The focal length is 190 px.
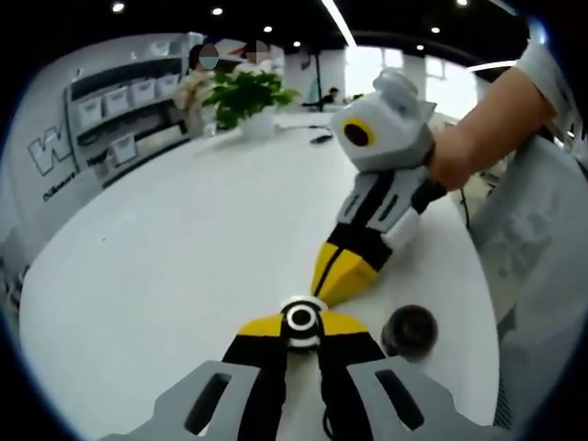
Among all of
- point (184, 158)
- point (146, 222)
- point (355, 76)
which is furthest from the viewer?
point (355, 76)

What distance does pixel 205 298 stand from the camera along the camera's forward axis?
156 mm

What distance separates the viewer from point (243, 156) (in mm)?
498

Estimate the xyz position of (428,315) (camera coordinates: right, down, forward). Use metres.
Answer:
(0.093, 0.064, 0.107)

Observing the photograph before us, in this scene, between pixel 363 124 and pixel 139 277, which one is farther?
pixel 139 277

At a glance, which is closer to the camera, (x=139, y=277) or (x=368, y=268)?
(x=368, y=268)

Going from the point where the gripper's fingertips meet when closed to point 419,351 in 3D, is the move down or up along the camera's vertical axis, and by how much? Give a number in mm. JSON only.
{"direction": "down", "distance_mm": 23}

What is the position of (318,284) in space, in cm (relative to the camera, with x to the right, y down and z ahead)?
(1.5, 4.6, 14.9)

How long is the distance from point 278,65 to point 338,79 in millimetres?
1455

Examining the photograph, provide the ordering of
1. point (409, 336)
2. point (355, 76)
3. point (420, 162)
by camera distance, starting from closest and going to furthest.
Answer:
point (409, 336), point (420, 162), point (355, 76)

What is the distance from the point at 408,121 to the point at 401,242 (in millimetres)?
90

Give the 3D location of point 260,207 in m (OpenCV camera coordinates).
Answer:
(-0.054, -0.027, 0.274)

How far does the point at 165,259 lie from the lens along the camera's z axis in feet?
0.644

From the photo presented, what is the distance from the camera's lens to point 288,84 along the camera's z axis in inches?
147.63

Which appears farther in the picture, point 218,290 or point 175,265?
point 175,265

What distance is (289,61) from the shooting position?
340.4cm

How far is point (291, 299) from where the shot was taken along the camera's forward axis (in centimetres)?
13.6

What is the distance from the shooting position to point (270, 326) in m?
0.094

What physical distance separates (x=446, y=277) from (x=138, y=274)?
1.137 feet

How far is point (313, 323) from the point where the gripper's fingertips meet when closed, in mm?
8

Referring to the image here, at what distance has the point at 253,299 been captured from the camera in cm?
15.5

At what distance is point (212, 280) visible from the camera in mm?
172

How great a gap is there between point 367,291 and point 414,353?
0.070 meters

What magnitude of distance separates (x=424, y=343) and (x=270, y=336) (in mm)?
100

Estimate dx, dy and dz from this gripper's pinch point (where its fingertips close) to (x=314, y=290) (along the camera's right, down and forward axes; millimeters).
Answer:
(9, -8, 33)

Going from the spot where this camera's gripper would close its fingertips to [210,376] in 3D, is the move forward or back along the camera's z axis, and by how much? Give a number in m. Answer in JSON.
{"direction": "back", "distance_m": 0.067}

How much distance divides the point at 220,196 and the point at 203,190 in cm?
6.1
